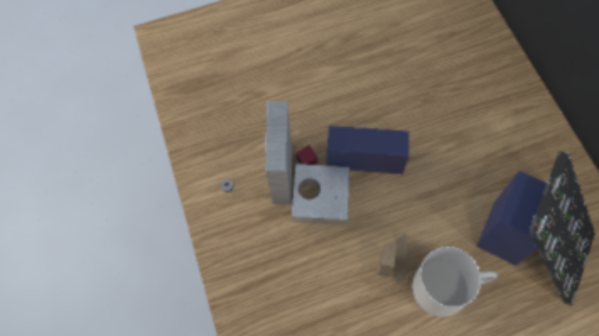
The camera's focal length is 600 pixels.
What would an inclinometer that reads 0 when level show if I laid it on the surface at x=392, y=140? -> 0 degrees
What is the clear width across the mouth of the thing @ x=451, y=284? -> 9.1 cm
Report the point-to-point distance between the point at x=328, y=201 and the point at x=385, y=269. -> 15.5 cm
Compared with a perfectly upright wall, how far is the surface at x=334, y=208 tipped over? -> 90 degrees
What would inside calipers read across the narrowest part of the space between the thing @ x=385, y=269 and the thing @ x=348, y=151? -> 15.4 cm
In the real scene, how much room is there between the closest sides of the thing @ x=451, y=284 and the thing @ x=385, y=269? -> 4.1 cm
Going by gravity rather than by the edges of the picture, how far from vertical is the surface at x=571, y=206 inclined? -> 31 degrees
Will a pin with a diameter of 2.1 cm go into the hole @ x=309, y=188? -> yes
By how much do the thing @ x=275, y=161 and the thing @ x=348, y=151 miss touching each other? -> 6.5 cm
